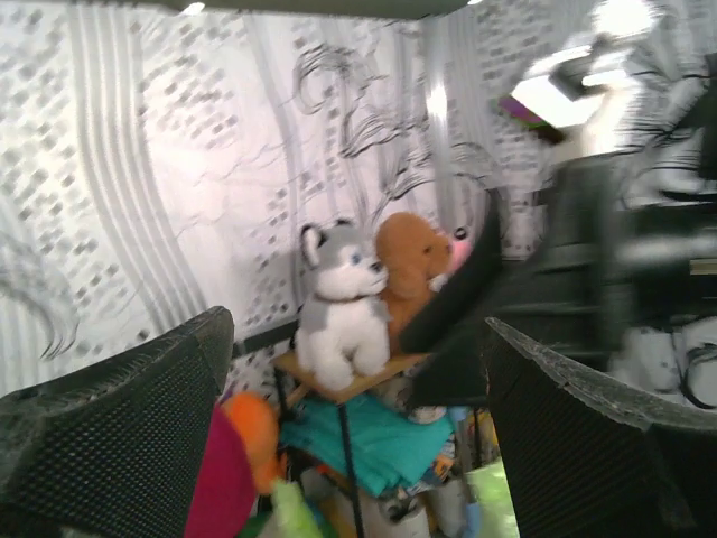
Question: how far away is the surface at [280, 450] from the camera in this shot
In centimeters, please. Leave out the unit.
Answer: 79.7

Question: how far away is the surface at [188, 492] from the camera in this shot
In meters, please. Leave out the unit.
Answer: 0.118

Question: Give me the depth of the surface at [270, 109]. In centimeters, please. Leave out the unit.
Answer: 73.2

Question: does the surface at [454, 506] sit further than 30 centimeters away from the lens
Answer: yes

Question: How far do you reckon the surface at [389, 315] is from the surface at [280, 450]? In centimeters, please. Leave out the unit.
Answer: 34.5

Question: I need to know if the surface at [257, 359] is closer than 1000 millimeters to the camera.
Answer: yes

